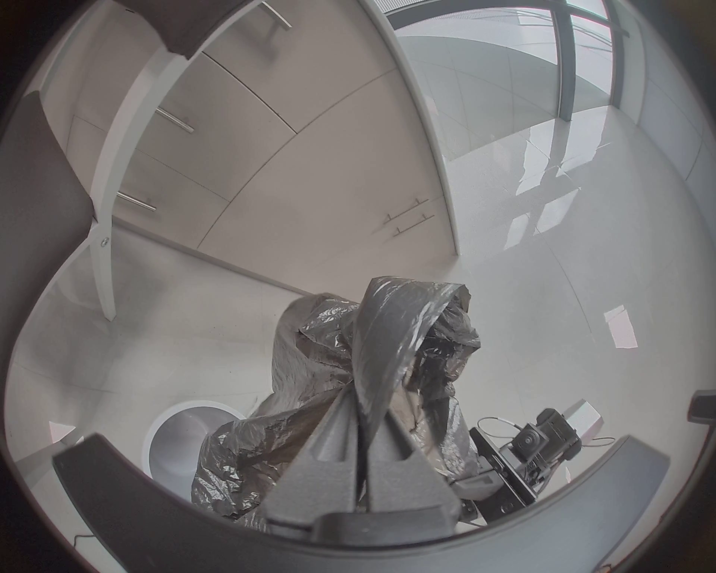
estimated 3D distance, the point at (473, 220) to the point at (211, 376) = 1.24 m
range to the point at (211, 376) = 0.46 m
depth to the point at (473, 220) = 0.85 m
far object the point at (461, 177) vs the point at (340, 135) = The point at (461, 177)
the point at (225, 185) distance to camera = 0.34 m
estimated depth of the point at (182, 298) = 0.47 m
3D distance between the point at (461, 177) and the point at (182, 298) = 1.40 m
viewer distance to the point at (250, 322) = 0.67 m
